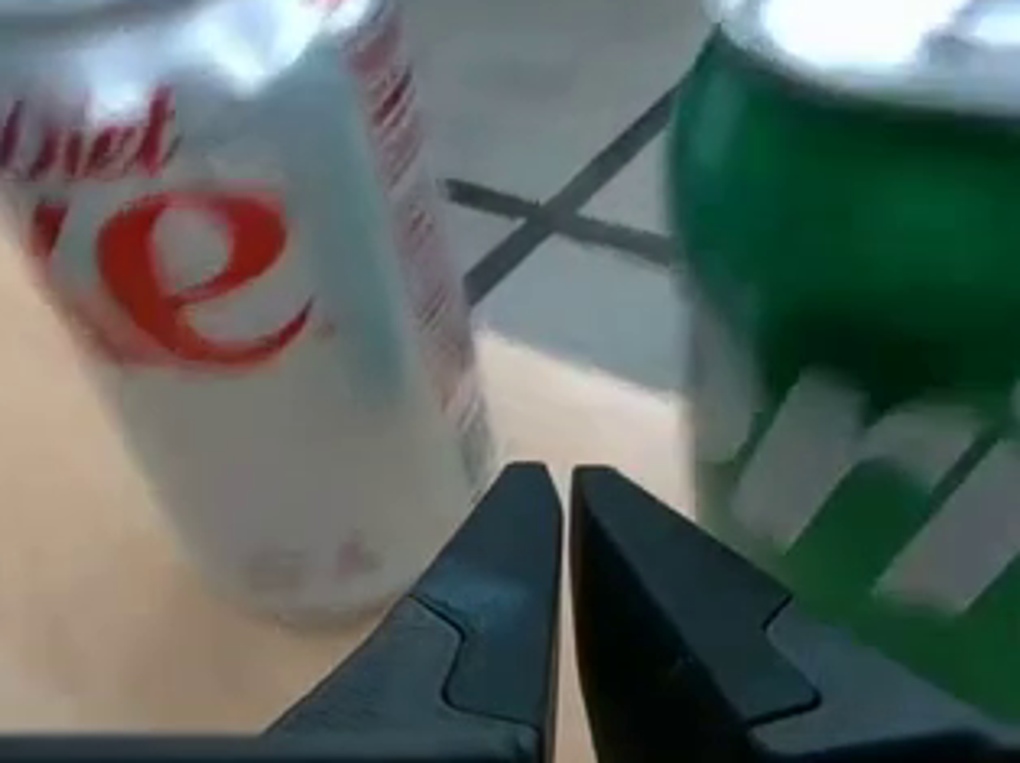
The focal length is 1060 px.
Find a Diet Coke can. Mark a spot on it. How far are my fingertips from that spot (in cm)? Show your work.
Where the fingertips would meet: pixel (583, 517), depth ≈ 10.9 cm
Diet Coke can: pixel (186, 125), depth ≈ 12.9 cm
Forward = object depth - fingertip depth = 12.9 - 10.9 = 2.0 cm
Right of the fingertips ≈ -4.7 cm
Down from the fingertips ≈ -4.5 cm
Total distance = √(forward² + right² + down²) = √(2.0² + (-4.7)² + (-4.5)²) = 6.8 cm
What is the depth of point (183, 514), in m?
0.18
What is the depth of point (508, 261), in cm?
192.7
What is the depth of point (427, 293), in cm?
17.0
